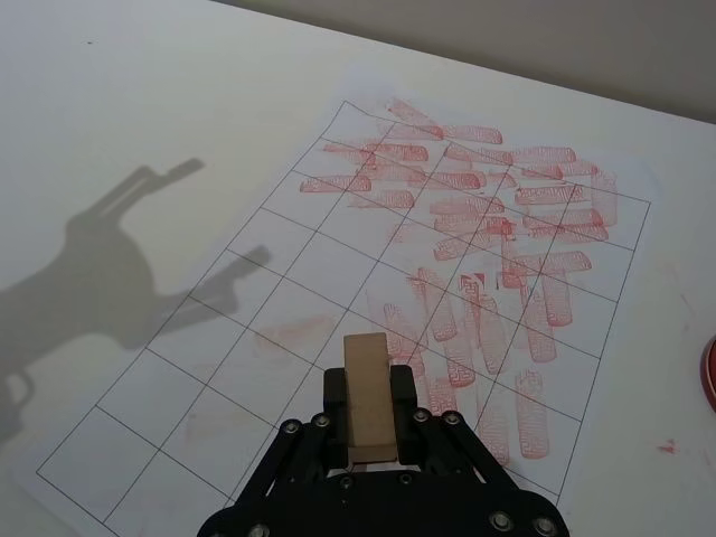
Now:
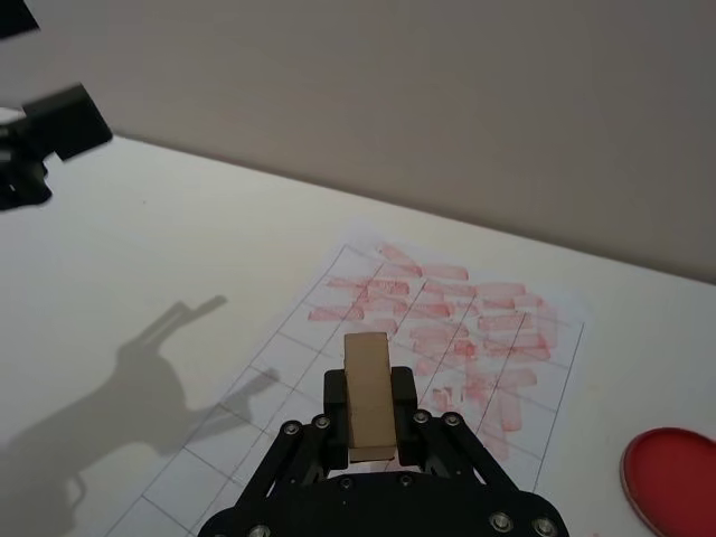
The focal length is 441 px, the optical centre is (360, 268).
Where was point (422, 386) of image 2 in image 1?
[446, 272]
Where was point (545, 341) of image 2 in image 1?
[601, 218]
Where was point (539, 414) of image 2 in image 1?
[594, 305]
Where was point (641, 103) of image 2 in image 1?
out of view
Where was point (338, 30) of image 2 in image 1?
out of view
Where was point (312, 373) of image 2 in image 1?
[307, 259]
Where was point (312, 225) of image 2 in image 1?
[303, 77]
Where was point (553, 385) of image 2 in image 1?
[611, 270]
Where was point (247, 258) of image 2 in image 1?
[221, 119]
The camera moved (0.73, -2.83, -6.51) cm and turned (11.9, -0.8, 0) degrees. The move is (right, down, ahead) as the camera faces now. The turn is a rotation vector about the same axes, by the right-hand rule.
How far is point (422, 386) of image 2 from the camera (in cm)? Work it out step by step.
Match in image 1: (446, 272)
Lens distortion: small
With the camera's turn undone = (446, 272) rotated by (-11.9, 0.8, 0) degrees = (455, 365)
Disparity in x = 455 − 422 = 33 px
Pixels from centre = 455 − 360 = 95 px
Depth = (focal length × move right − pixels from centre × move ahead) / disparity = (441 × 0.73 − 95 × (-6.51)) / 33 = (321.93 − (-618.45)) / 33 = 940.38 / 33 = 28.5 cm
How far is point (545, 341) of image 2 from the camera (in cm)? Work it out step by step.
Match in image 1: (601, 218)
Lens distortion: small
With the camera's turn undone = (601, 218) rotated by (-11.9, 0.8, 0) degrees = (609, 310)
Disparity in x = 609 − 545 = 64 px
Pixels from centre = 609 − 360 = 249 px
Depth = (focal length × move right − pixels from centre × move ahead) / disparity = (441 × 0.73 − 249 × (-6.51)) / 64 = (321.93 − (-1620.99)) / 64 = 1942.92 / 64 = 30.4 cm
